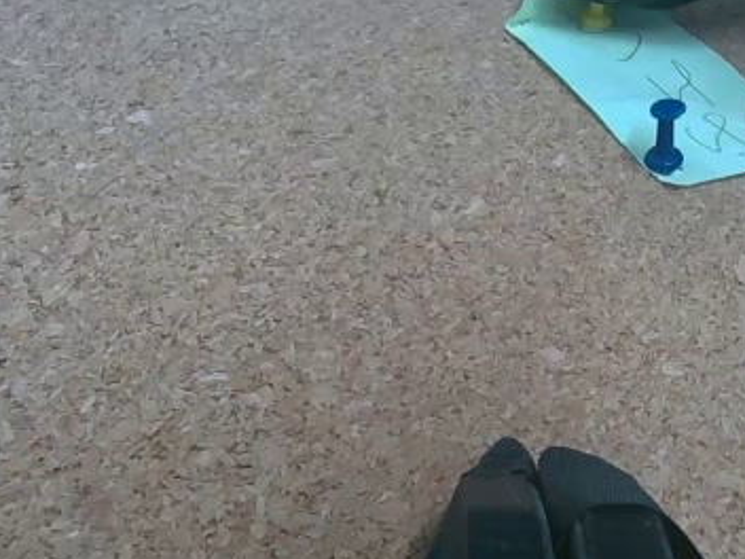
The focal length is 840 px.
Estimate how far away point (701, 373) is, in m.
0.129
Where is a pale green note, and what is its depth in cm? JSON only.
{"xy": [644, 60], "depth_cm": 19.4}
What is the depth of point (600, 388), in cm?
12.3
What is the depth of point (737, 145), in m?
0.176
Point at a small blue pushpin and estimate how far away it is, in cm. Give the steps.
Pixel: (663, 157)
Edges: (662, 174), (665, 100)
Size in pixels = √((665 - 662)² + (174 - 100)²) = 74 px
Real size ≈ 1.4 cm
Distance = focal length · real size / size in pixels = 840 · 1.4 / 74 = 15.9 cm
